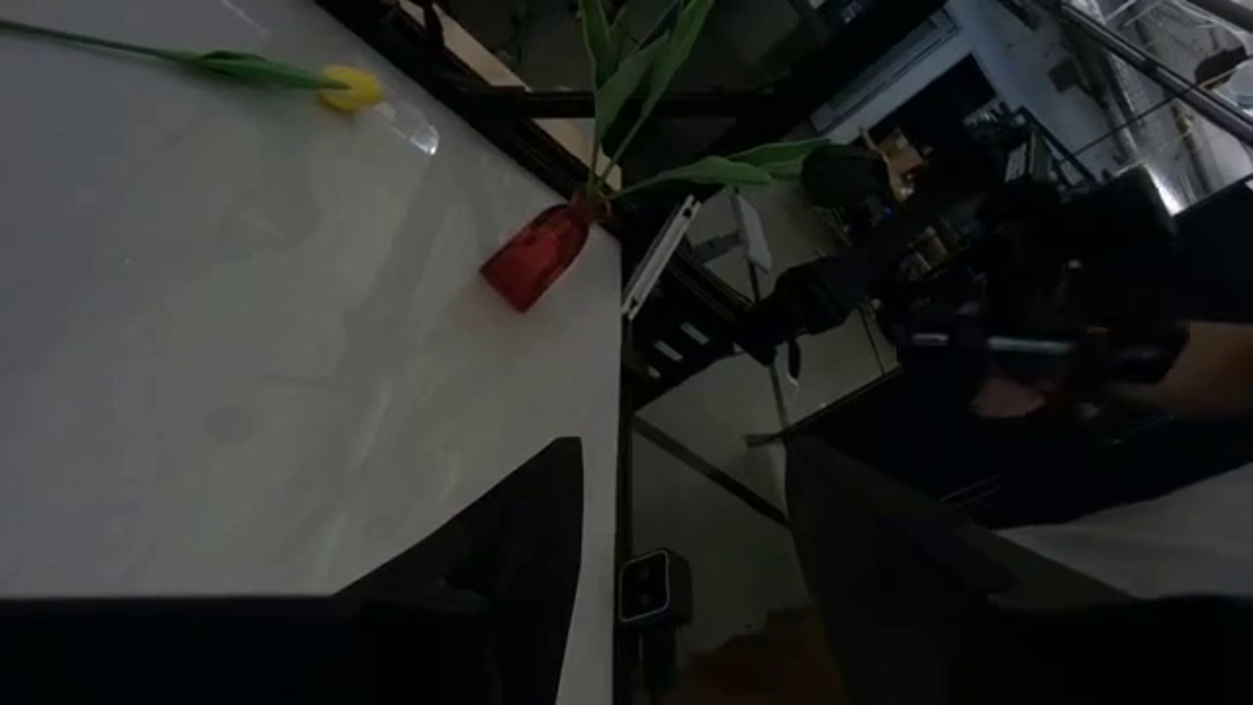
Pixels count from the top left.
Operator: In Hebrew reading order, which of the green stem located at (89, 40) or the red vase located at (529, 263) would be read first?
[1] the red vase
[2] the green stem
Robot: 1
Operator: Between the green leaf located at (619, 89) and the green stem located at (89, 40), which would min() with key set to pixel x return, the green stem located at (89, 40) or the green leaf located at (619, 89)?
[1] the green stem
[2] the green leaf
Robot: 1
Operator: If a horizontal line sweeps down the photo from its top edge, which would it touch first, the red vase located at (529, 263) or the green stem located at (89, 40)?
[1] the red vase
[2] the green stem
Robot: 2
